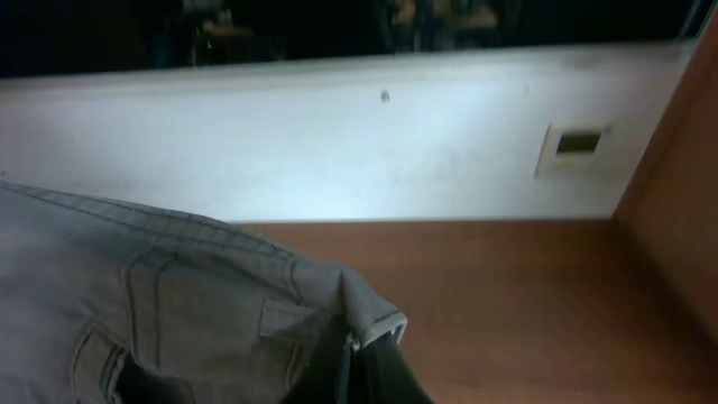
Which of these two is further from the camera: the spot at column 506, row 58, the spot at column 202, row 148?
the spot at column 202, row 148

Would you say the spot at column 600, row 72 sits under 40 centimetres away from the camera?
no

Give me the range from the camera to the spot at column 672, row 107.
The depth is 69.2 centimetres.

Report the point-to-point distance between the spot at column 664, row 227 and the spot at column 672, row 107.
23.8 centimetres

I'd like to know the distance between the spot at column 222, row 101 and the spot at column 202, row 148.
approx 13.7 centimetres

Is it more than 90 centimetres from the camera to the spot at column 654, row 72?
no

